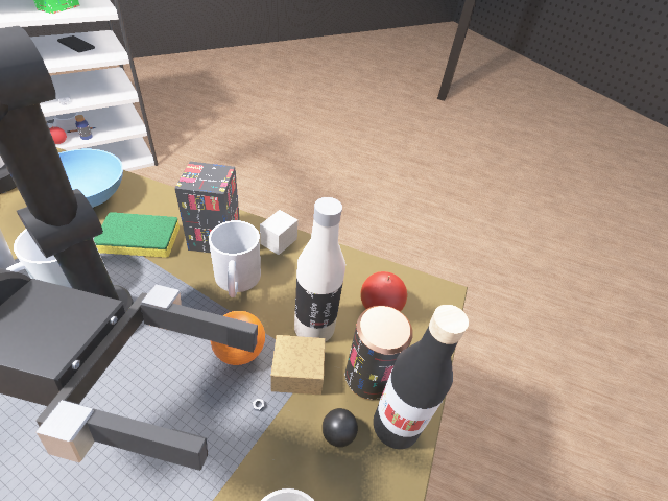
(1) What is the direct line distance between the point at (x=245, y=172) and the mug at (x=239, y=263) (cm)?
Solution: 139 cm or so.
(2) Figure out whether the mug at (x=239, y=263) or the bottle at (x=320, y=273) is nearer the camera.
Solution: Pretty sure it's the bottle.
(3) What is the true 3D distance from the ball at (x=339, y=427) to the can at (x=376, y=350) (cm)?
Solution: It comes to 10 cm.
(4) Does the ball at (x=339, y=427) or the point at (x=72, y=389) sit farther from the camera?
Solution: Looks like the ball at (x=339, y=427).
(5) Depth reading at the point at (x=92, y=350) (cm)?
Solution: It's roughly 24 cm from the lens.
(6) what depth is the point at (x=403, y=495) at
I need it in cm.
Solution: Depth: 47 cm.
(7) depth from camera for the can at (x=376, y=350)
I need it in cm.
Solution: Estimated at 46 cm.
